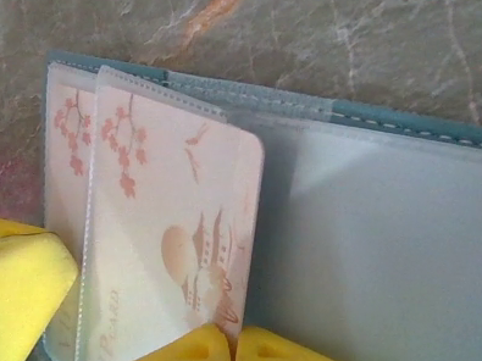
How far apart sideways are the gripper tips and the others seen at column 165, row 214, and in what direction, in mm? left: 15 mm
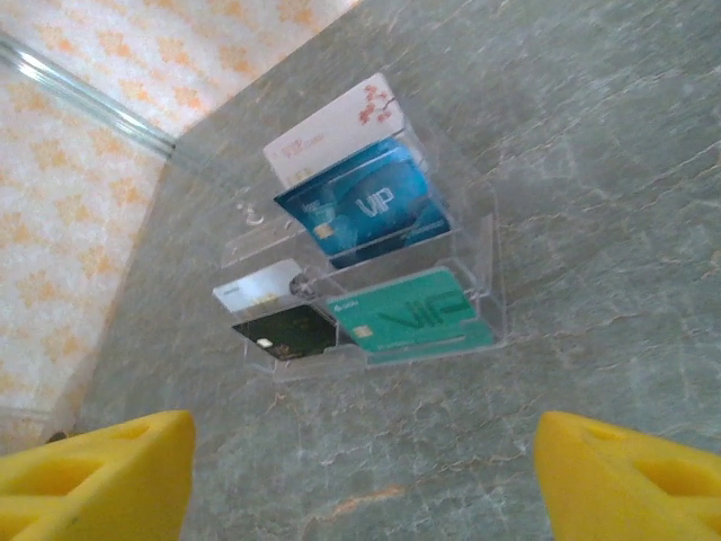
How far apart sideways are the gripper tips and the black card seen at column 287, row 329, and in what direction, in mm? left: 54 mm
